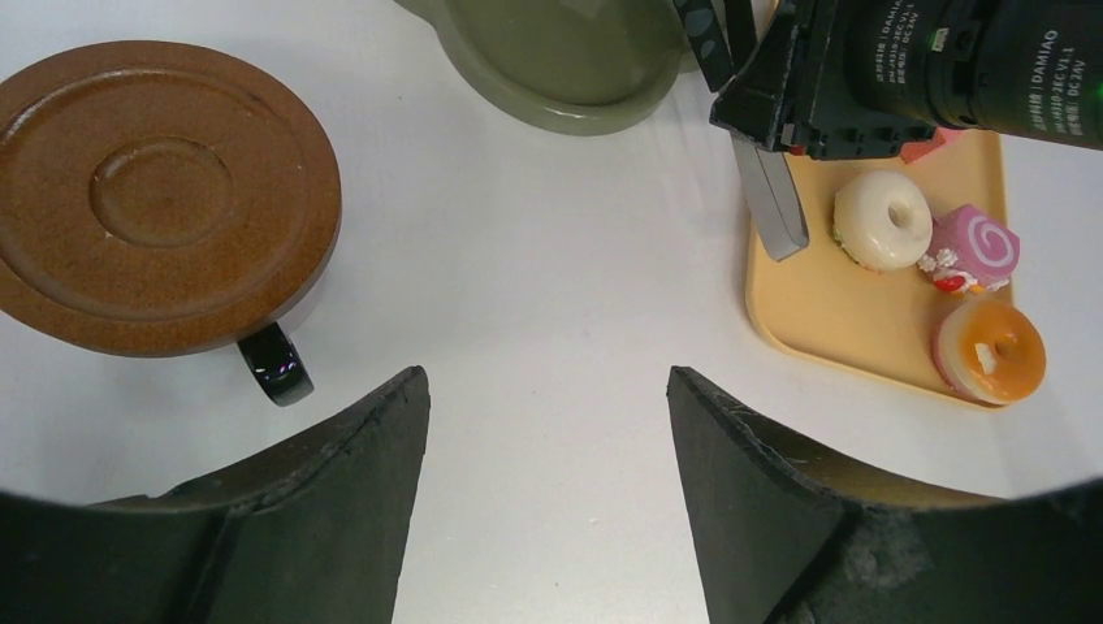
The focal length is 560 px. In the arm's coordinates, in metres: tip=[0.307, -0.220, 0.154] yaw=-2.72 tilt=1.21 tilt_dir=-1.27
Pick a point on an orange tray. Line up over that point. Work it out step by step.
Orange tray: at (848, 317)
Where the gripper would land: (463, 433)
Offset right in the picture ≈ 0.253 m
Offset up in the picture ≈ 0.082 m
Picture right, in the arm's axes = (cos(yaw), sin(yaw)) = (cos(-2.72), sin(-2.72)) = (-0.912, -0.409)
Picture up, in the arm's axes = (-sin(yaw), cos(yaw)) = (0.409, -0.912)
Move = offset right * picture right + offset up * picture up = 0.253 * (-0.912, -0.409) + 0.082 * (0.409, -0.912) = (-0.197, -0.178) m
New position = tip + move = (0.307, -0.220) + (-0.197, -0.178) = (0.110, -0.398) m
Distance to move = sqrt((-0.197)^2 + (-0.178)^2) = 0.266 m
Lined up to begin with (within 0.02 m)? 0.266 >= 0.02, so no
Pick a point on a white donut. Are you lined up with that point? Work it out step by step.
White donut: at (882, 211)
Where the gripper would land: (463, 433)
Offset right in the picture ≈ 0.263 m
Offset up in the picture ≈ 0.147 m
Picture right, in the arm's axes = (cos(yaw), sin(yaw)) = (cos(-2.72), sin(-2.72)) = (-0.912, -0.409)
Picture up, in the arm's axes = (-sin(yaw), cos(yaw)) = (0.409, -0.912)
Move = offset right * picture right + offset up * picture up = 0.263 * (-0.912, -0.409) + 0.147 * (0.409, -0.912) = (-0.180, -0.242) m
New position = tip + move = (0.307, -0.220) + (-0.180, -0.242) = (0.127, -0.462) m
Distance to move = sqrt((-0.180)^2 + (-0.242)^2) = 0.302 m
Lined up (within 0.02 m)? 0.302 >= 0.02, so no
